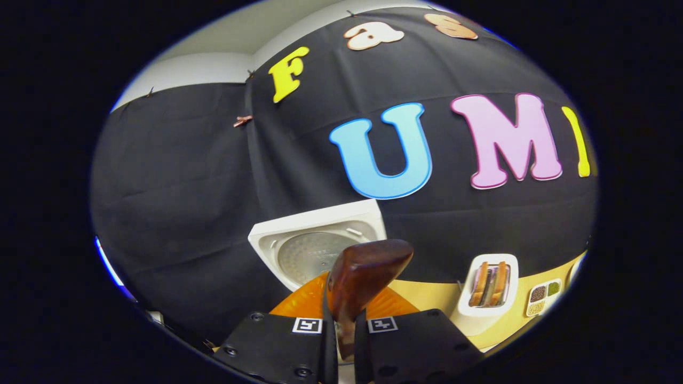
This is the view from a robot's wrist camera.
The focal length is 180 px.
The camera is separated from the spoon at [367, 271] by 6.3cm.
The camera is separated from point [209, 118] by 57.4cm.
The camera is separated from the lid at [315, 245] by 29.3cm.
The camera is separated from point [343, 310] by 7.3cm.
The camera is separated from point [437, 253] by 48.6cm.
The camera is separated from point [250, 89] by 72.8cm.
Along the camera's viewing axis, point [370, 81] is 43.5cm out.
